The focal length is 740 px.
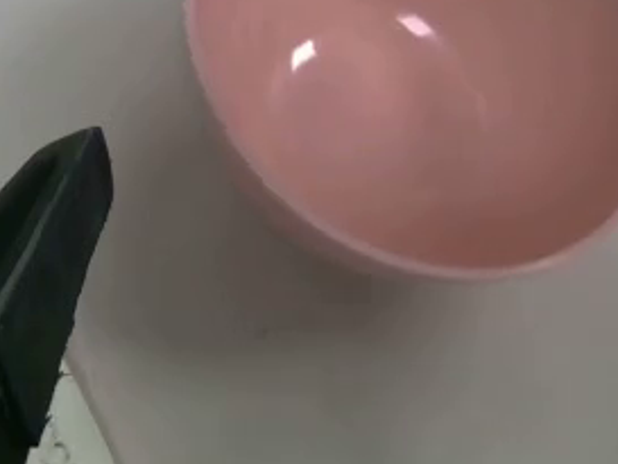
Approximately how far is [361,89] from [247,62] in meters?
0.048

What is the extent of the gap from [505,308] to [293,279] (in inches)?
3.17

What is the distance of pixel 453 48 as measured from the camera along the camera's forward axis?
0.271m

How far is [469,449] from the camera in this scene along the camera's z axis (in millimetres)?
249

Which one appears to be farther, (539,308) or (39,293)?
(539,308)

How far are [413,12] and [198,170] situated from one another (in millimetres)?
99

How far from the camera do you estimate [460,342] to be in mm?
260

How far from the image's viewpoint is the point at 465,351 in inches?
10.22

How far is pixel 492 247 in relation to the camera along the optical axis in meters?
0.223

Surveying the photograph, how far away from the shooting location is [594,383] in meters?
0.270

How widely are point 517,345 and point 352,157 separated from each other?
0.090 m

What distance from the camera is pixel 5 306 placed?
3.38 inches

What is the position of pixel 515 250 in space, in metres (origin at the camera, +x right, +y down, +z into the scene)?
(0.060, 0.005, 0.214)

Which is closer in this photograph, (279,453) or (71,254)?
(71,254)

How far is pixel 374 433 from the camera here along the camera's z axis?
0.242 m

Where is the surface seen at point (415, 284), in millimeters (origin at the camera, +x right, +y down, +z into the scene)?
(37, 18, 262)

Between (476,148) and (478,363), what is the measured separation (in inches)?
3.01

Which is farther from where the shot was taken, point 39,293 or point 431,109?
point 431,109

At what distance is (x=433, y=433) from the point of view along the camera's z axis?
0.247 m

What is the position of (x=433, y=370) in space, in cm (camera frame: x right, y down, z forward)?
(4.2, 4.7, 25.4)

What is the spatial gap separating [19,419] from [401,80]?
21.3 centimetres
